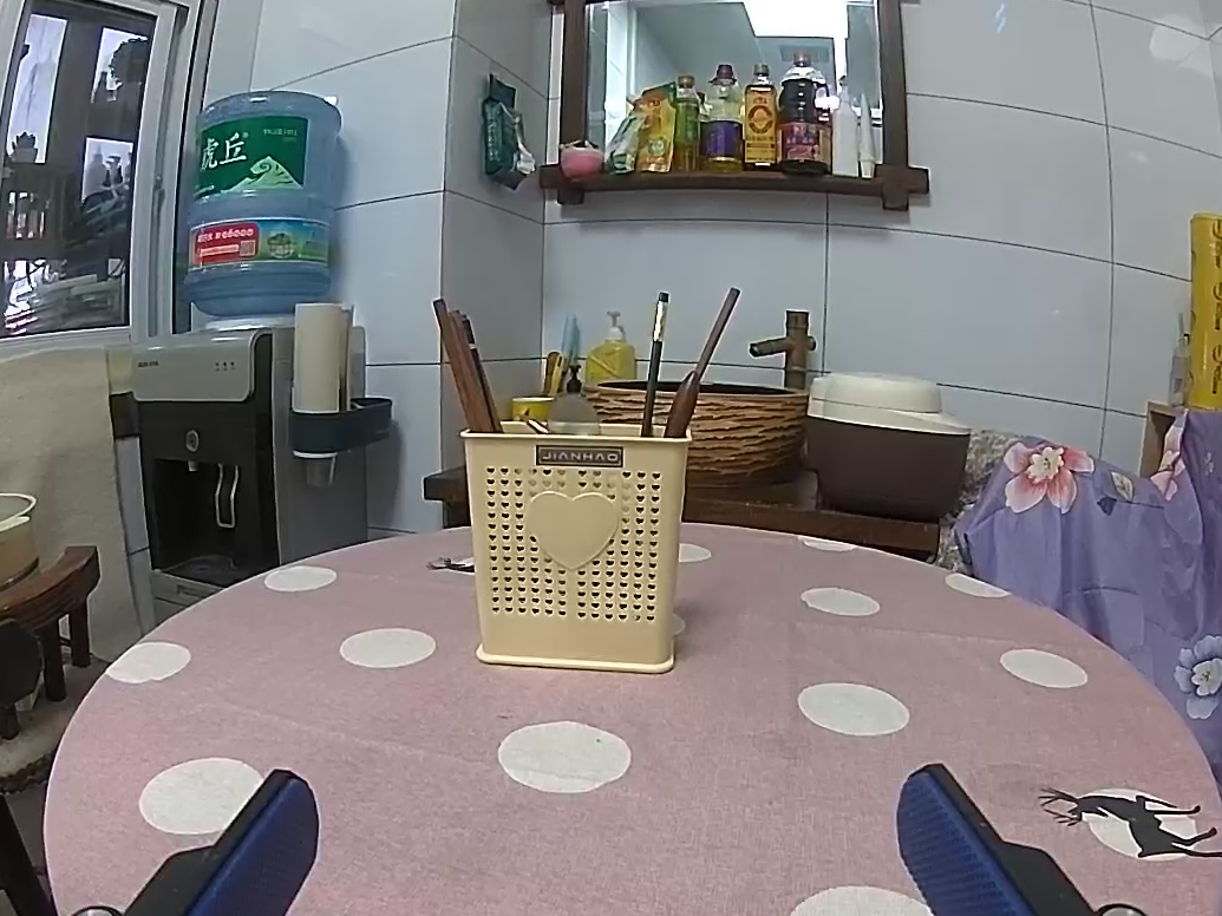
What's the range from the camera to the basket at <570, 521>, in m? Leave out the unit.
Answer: 0.454
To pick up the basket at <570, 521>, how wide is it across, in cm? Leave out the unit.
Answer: 13.2
